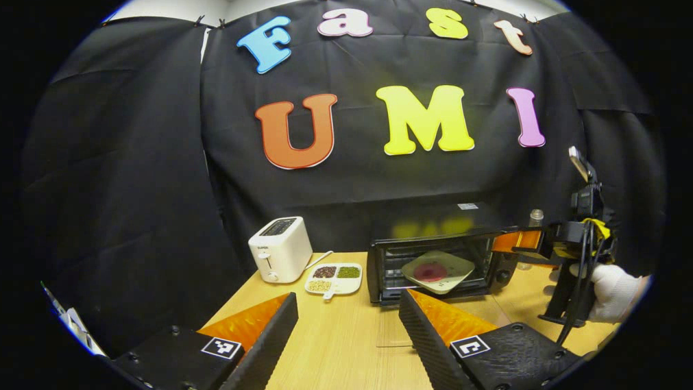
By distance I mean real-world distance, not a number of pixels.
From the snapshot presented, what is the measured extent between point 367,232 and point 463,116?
0.611 m

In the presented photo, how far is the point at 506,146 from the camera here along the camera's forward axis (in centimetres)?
65.2

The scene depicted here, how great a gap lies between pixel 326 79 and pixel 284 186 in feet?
1.559

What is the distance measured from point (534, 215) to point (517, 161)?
371 mm

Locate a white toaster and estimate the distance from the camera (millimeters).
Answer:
(279, 249), 518 millimeters

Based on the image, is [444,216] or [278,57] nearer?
[444,216]

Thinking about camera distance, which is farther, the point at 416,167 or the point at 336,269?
the point at 416,167

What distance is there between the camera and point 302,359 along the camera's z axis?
11.50 inches

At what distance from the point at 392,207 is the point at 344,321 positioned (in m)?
0.452

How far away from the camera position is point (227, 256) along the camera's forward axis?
0.733 metres

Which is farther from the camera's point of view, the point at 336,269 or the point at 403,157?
the point at 403,157

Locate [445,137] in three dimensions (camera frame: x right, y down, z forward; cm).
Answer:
(35.4, -23.7, 70.4)

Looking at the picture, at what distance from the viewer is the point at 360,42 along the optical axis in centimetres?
66.4

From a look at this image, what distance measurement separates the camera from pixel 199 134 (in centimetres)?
62.8

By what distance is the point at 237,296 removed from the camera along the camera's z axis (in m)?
0.488

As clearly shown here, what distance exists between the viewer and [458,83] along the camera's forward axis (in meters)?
0.663

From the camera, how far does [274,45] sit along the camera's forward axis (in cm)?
65.9

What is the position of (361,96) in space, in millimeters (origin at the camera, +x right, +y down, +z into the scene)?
(52, -398, 710)
